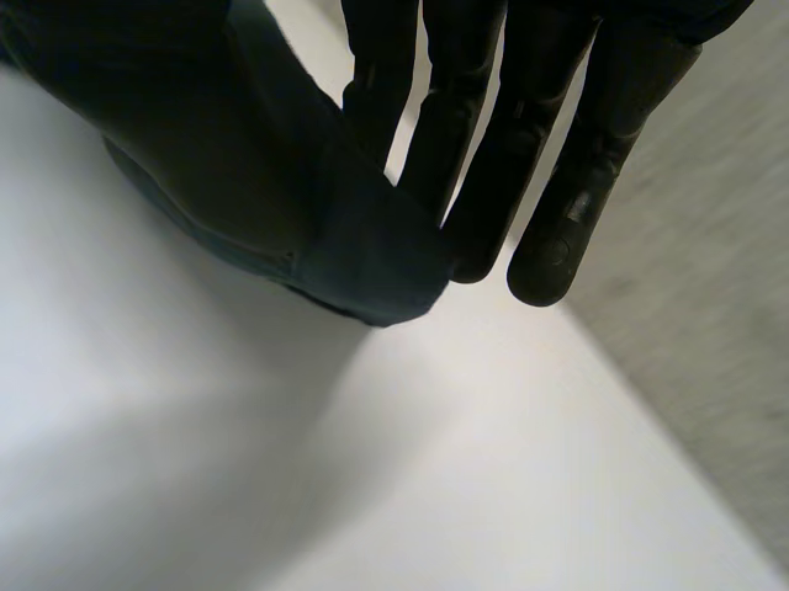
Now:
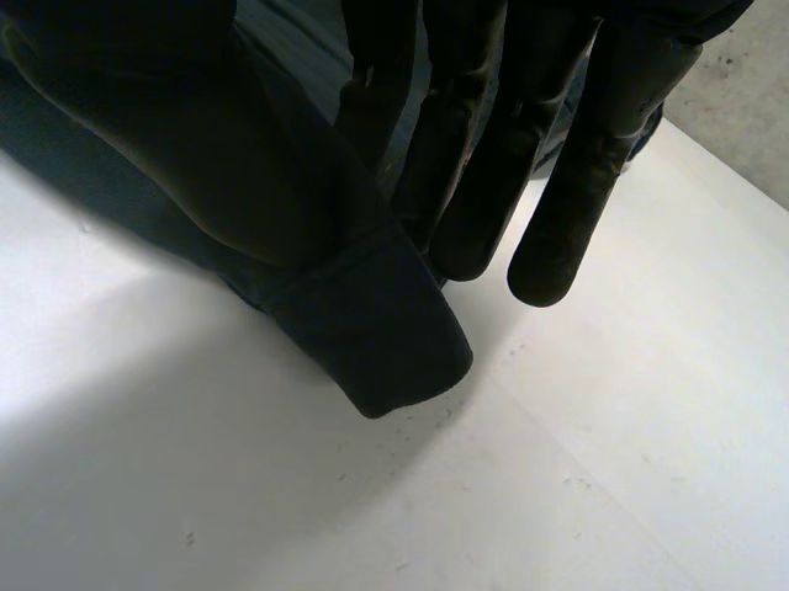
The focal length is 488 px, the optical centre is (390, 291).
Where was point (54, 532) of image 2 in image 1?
out of view
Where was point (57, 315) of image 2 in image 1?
out of view
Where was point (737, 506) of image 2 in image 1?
out of view
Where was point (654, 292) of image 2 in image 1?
[456, 521]
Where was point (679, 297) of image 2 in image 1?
[484, 528]
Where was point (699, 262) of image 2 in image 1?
[527, 487]
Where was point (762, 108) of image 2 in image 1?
[648, 331]
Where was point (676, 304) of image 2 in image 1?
[475, 537]
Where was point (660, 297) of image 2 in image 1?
[460, 527]
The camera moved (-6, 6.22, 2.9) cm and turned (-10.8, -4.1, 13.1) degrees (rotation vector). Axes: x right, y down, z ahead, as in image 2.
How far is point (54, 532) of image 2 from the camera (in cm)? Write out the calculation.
Match in image 1: out of view, so can't triangulate
Estimated depth: about 9.0 cm
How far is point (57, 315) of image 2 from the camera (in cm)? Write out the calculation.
Match in image 1: out of view, so can't triangulate
Estimated depth: about 11.5 cm
